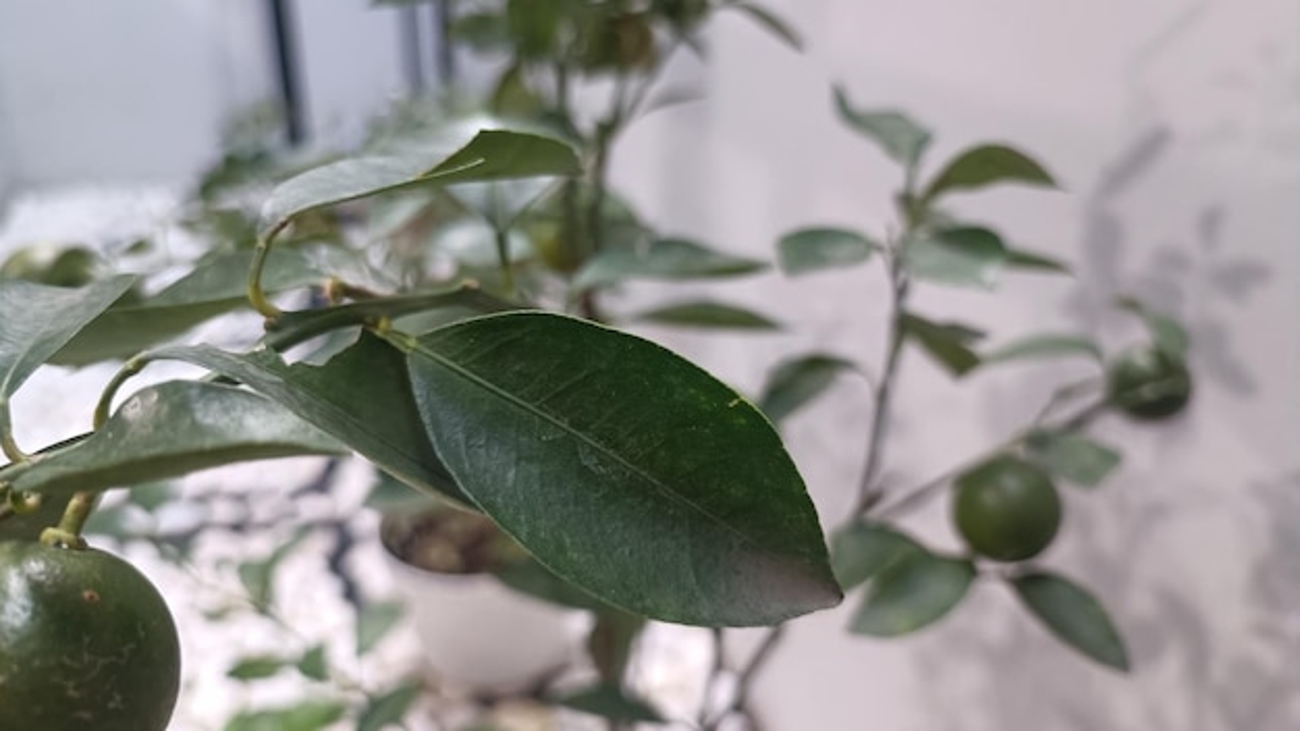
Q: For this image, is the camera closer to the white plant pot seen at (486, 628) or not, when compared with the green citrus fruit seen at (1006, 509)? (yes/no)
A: no
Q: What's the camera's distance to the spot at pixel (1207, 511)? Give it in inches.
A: Around 24.9 inches.
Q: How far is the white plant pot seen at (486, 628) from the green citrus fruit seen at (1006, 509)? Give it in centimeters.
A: They're about 50.9 centimeters apart.
